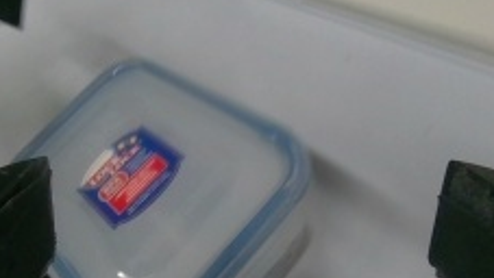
Edge to edge, how wide is the label? I need it in mm. No need to be exact. Say it as you would aloud.
Thirty-five millimetres
From where this photo was taken, how far away is the container located at (181, 174)? I need it in mm. No need to be exact. Say it as you would aloud.
One hundred sixty-nine millimetres
distance the container located at (181, 174) and the label located at (129, 177)
I need it in mm. No need to be exact. Say it as you would aloud.
Twenty-two millimetres
